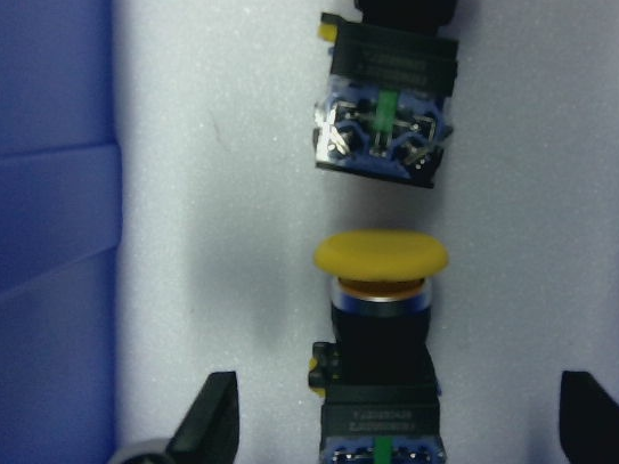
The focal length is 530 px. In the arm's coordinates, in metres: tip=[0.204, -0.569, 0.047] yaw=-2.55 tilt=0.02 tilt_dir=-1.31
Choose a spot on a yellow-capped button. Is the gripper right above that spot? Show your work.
Yellow-capped button: at (364, 255)
Spot straight below the gripper: (404, 382)
Gap right in the picture ≈ -0.012 m
Gap up in the picture ≈ 0.040 m
Picture right, in the arm's axes = (cos(yaw), sin(yaw)) = (cos(-2.55), sin(-2.55)) = (-0.830, -0.558)
Picture up, in the arm's axes = (-sin(yaw), cos(yaw)) = (0.558, -0.830)
Move = gap right * picture right + gap up * picture up = -0.012 * (-0.830, -0.558) + 0.040 * (0.558, -0.830) = (0.032, -0.027) m
New position = tip + move = (0.204, -0.569) + (0.032, -0.027) = (0.236, -0.596) m
Length of the move = sqrt(0.032^2 + (-0.027)^2) = 0.042 m
Lined up (within 0.02 m)? 0.042 >= 0.02, so no
